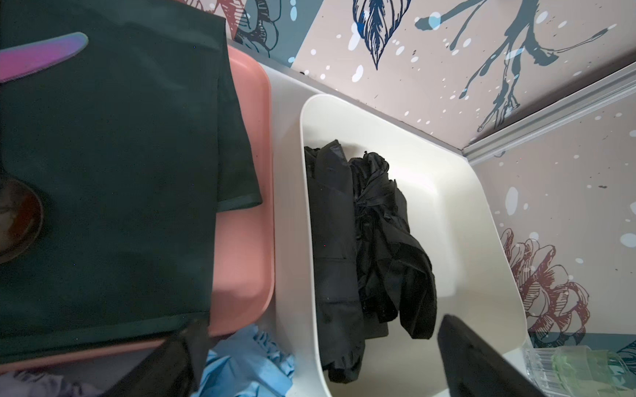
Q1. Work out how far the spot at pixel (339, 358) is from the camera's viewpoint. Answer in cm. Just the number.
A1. 17.7

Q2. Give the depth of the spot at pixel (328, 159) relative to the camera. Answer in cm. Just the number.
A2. 22.1

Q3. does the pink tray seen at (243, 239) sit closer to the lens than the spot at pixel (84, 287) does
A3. no

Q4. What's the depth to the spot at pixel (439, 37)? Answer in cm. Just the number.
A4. 38.6

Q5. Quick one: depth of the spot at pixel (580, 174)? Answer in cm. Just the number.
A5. 51.4

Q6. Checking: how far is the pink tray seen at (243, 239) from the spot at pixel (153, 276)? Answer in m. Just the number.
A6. 0.070

